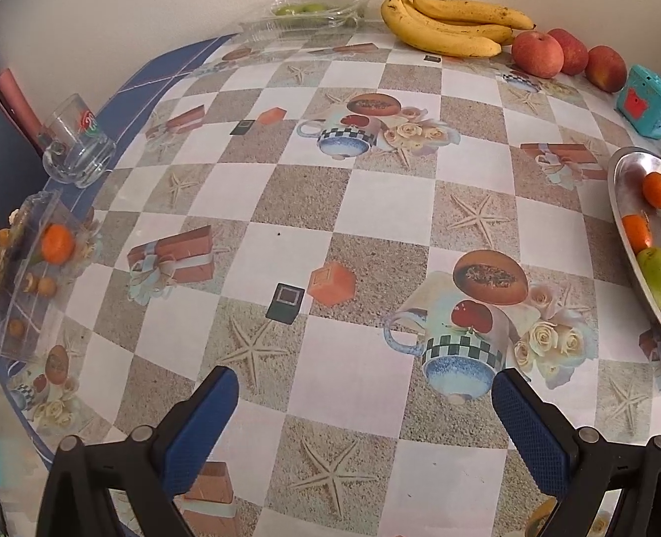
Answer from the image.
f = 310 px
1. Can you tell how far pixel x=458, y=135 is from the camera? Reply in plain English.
It's about 23.6 cm away.
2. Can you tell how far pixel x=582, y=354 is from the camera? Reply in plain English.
It's about 14.3 cm away.
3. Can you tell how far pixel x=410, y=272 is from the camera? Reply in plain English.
It's about 18.9 cm away.
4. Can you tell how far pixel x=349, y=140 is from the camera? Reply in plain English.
It's about 24.8 cm away.
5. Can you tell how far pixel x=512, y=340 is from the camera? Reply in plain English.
It's about 15.8 cm away.
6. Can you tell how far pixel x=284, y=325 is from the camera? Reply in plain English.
It's about 18.6 cm away.
